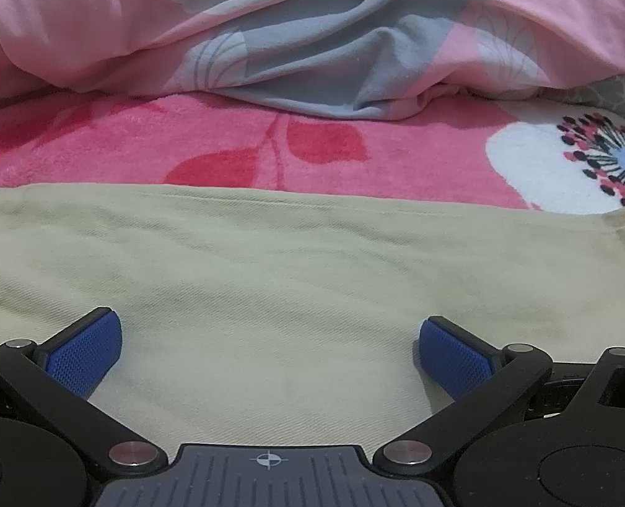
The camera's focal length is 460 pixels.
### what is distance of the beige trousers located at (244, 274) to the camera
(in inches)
6.0 inches

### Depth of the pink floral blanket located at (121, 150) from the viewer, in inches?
8.7 inches

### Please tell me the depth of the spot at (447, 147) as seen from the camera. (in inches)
10.2 inches

